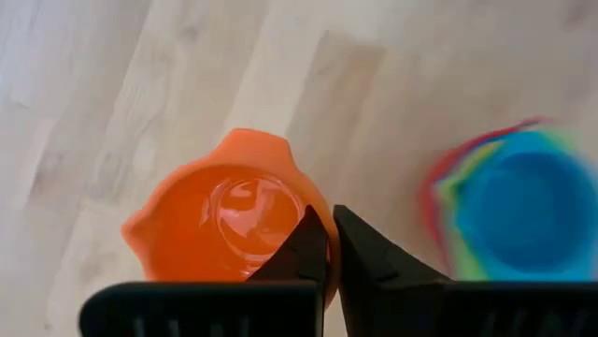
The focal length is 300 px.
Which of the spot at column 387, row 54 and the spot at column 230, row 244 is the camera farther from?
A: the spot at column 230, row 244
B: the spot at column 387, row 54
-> B
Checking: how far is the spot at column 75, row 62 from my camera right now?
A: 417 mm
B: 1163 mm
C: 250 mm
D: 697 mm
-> C
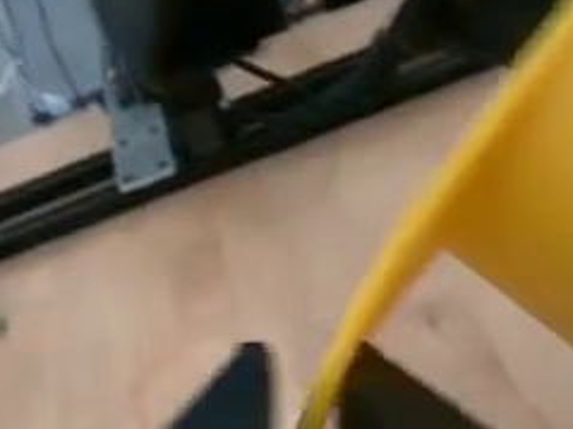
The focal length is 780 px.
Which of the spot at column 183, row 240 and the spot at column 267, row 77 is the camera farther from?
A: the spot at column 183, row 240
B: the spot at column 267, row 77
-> B
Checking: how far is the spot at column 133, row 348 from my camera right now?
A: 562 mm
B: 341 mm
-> A
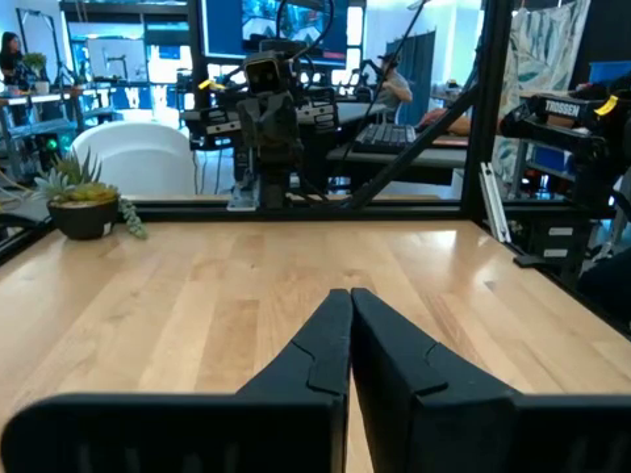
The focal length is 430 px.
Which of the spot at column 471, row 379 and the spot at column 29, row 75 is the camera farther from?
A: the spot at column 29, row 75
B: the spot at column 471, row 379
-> A
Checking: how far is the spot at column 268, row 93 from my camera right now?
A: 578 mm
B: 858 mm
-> A
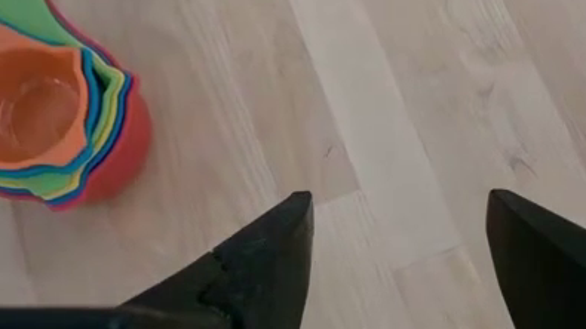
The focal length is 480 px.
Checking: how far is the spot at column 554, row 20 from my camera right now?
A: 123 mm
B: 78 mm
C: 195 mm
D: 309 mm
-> D
